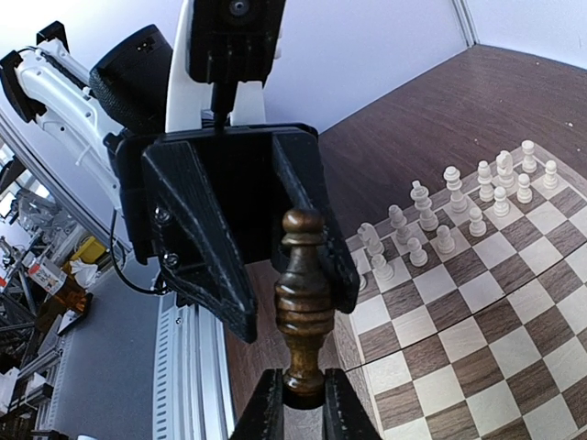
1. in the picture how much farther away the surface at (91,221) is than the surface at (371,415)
roughly 42.9 centimetres
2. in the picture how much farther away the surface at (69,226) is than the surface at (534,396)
roughly 57.7 centimetres
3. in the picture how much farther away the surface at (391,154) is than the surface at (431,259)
roughly 18.1 centimetres
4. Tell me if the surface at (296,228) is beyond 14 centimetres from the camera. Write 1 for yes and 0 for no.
0
